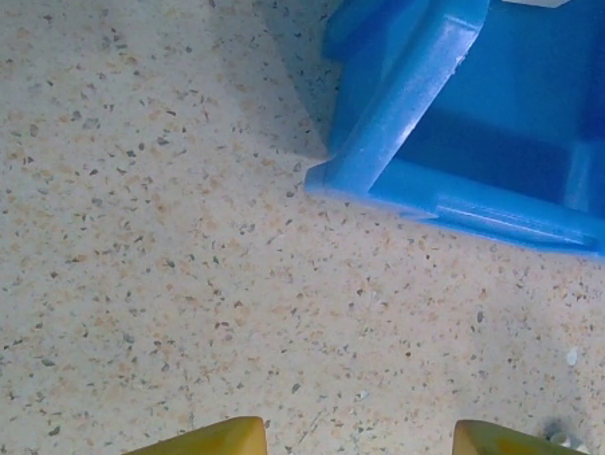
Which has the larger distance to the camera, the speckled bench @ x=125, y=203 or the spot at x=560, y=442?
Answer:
The spot at x=560, y=442.
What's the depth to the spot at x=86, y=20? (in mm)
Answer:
About 199 mm.
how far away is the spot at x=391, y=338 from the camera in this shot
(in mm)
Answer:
About 232 mm.
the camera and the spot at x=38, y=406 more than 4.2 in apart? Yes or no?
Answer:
Yes.
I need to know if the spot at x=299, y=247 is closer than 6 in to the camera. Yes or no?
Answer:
No.
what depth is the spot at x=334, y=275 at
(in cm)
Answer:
About 22.5 cm.
